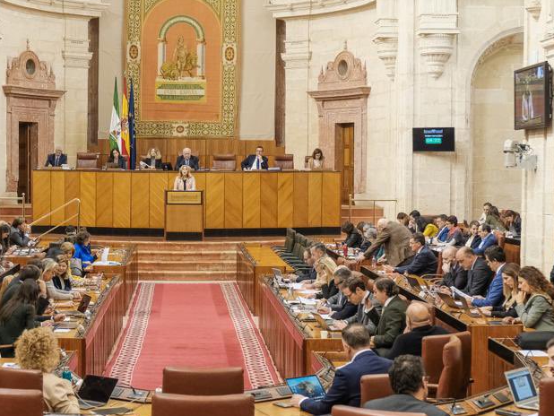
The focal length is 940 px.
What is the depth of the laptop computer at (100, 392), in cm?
530.1
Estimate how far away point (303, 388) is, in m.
5.430
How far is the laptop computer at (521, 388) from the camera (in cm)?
512.5
